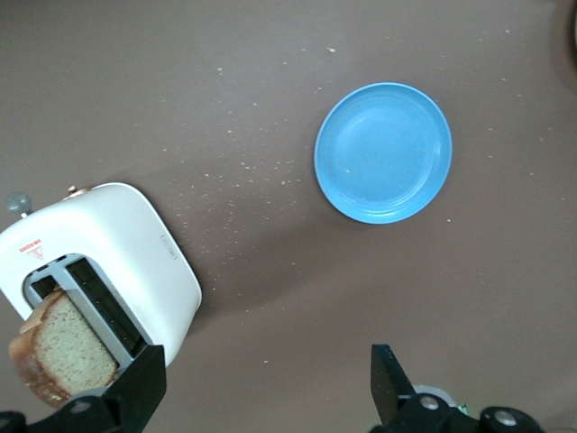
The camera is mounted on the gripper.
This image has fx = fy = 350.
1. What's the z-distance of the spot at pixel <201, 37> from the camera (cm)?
45.9 centimeters
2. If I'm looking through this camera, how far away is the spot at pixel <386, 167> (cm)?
51.6 centimeters
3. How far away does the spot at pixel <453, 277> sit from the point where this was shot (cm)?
57.6 centimeters
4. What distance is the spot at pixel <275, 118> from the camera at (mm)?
493 millimeters
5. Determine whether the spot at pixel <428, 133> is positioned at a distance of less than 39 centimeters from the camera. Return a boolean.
False
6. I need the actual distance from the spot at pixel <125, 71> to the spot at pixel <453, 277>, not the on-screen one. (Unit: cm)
58.1 centimeters
